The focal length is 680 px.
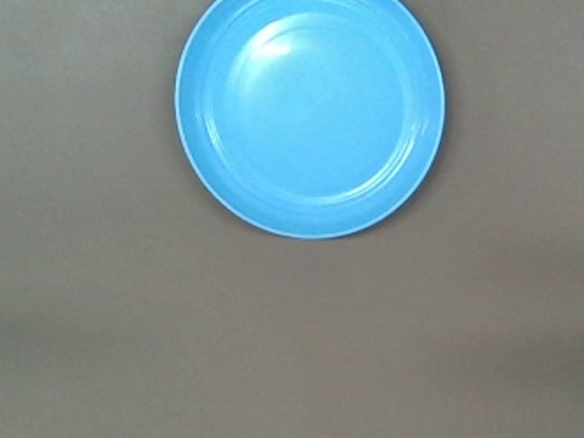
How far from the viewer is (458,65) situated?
51.6cm

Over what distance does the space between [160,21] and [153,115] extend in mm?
70

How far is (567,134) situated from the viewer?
51.3 cm

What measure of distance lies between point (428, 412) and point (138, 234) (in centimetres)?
28.2

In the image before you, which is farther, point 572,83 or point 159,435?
point 159,435

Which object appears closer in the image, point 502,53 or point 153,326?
point 502,53

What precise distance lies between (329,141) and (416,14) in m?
0.116

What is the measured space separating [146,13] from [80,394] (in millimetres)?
319

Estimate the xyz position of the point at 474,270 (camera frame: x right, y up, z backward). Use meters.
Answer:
(0.148, -0.041, -0.540)

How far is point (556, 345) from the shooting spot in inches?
21.33

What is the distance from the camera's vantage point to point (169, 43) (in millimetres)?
541

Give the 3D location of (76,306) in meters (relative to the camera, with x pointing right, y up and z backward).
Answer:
(-0.175, -0.073, -0.589)

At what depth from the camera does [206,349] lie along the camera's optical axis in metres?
0.581

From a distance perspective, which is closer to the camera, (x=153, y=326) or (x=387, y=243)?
(x=387, y=243)

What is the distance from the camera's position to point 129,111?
0.555m

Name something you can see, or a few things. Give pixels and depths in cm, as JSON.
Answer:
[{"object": "blue plate", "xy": [310, 101], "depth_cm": 52.9}]

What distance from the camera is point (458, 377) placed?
0.557 m

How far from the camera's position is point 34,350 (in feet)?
1.970
